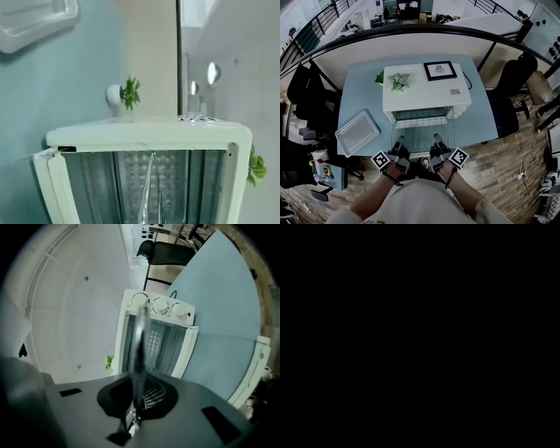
which one closer to camera, the spot at [142, 185] or the oven at pixel [144, 143]?

oven at pixel [144, 143]

Measure the straight-line distance from the oven at pixel [144, 143] to the spot at [31, 97]. Report lengths in m.

0.160

Less than 0.5 meters between the lens and the spot at [35, 67]? (Y/N)

Y.

Need to know the nearer one: the spot at [174, 142] or the spot at [31, 97].

spot at [174, 142]

Does the spot at [166, 79] fall at a range of less than 0.44 meters from the camera? (Y/N)

N.

How far is the spot at [91, 101] beyond the spot at [68, 213] as seen from the camera? Report lengths in m.

0.205

Compute the norm of the vector from the spot at [91, 101] to the spot at [174, 142]. Report lengths in m.

0.280

